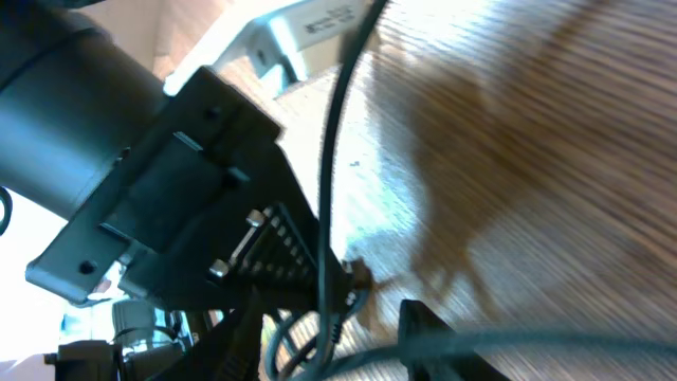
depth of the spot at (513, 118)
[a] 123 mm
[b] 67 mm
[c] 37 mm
a
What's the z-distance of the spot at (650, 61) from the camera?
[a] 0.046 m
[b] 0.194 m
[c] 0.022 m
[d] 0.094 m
d
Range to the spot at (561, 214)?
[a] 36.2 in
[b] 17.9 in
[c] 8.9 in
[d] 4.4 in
d
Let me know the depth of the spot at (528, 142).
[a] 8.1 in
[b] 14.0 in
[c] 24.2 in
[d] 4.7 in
d
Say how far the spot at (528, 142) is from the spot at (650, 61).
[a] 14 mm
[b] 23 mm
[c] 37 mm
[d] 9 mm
c
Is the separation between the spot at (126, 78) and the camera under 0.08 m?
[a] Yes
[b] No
b
